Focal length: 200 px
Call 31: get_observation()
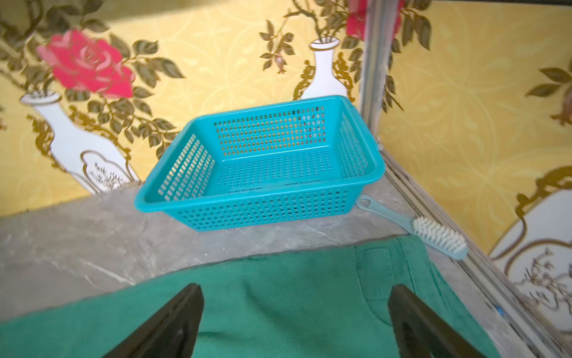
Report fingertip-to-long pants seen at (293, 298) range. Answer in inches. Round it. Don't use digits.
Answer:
Seven inches.
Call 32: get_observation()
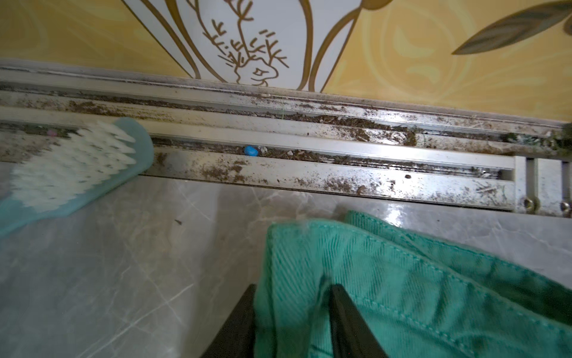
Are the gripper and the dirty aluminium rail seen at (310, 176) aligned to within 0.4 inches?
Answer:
No.
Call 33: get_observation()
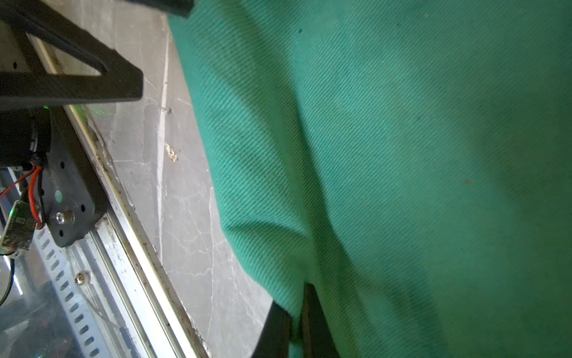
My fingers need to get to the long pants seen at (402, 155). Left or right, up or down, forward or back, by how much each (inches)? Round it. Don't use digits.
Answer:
Right by two inches / up by two inches / forward by one inch.
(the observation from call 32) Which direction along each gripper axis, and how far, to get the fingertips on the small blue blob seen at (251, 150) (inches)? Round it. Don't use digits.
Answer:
Left by one inch / up by one inch / forward by three inches.
